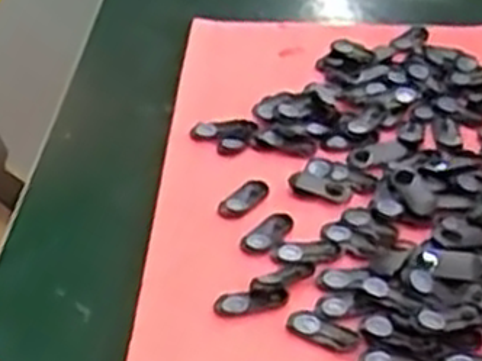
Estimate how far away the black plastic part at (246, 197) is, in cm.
48.9
